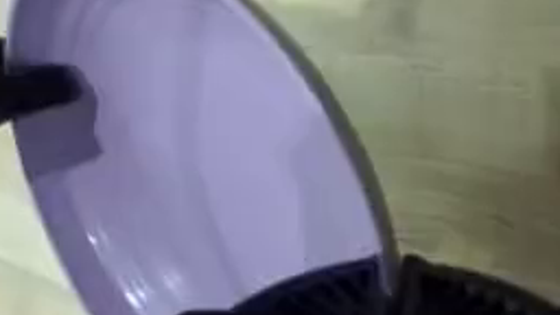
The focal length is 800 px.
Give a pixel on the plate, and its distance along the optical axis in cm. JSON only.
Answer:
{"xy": [178, 149], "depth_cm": 27.0}

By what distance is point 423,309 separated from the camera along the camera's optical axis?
171 mm

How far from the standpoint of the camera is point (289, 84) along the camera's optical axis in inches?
8.31

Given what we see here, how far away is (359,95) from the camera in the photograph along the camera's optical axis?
0.398 metres

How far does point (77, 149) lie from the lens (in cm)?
29.8

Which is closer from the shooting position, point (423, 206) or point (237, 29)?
point (237, 29)

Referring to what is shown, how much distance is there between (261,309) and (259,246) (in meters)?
0.085

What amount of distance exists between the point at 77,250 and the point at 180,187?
5.7 centimetres

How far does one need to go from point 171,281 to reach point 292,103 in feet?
0.358

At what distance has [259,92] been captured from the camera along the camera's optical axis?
226 mm

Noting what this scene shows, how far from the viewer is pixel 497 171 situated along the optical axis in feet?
1.135

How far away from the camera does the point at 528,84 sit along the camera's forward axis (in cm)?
33.1

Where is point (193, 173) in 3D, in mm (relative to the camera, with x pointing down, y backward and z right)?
(6, -270, -28)

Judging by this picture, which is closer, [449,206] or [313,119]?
[313,119]

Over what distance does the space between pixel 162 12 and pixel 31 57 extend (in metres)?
0.062

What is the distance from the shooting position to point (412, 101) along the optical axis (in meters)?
0.375

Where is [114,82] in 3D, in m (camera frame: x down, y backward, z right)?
(-0.025, -0.276, -0.054)

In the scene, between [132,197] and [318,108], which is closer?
[318,108]
